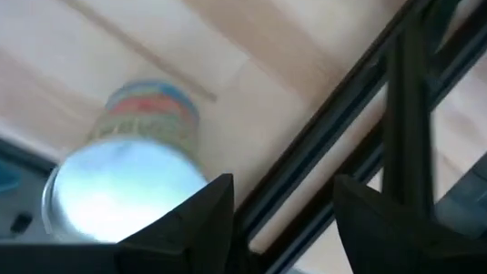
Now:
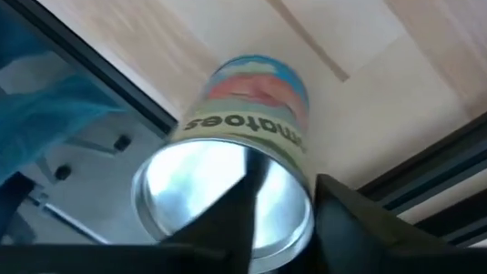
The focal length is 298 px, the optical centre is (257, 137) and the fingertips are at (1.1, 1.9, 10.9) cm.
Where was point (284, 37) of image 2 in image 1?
[153, 74]
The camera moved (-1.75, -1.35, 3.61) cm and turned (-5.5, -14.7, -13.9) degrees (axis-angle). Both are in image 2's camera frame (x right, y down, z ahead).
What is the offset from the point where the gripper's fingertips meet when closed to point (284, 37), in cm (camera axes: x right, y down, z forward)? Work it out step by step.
In image 1: (153, 74)
Lens distortion: small
Without the rotation = (153, 74) rotated by (5.5, 14.7, 13.9) degrees = (252, 33)
Disparity in x = 252 - 284 = -32 px
Pixels from centre = 252 - 257 = -5 px
Depth = (focal length · move right - pixels from centre · move ahead) / disparity = (298 · (-1.75) - (-5) · 3.61) / (-32) = (-521.5 - (-18.05)) / (-32) = -503.45 / (-32) = 15.7 cm
Right of the camera = (x - centre x) · depth / focal length = (284 - 257) · 15.7 / 298 = 1.4 cm
Down from the camera = (y - centre y) · depth / focal length = (37 - 137) · 15.7 / 298 = -5.3 cm
Offset = (right, down, depth) - fingertips = (1.4, -5.3, 15.7) - (1.1, 1.9, 10.9) = (0.3, -7.2, 4.8) cm
Between the fingers? no
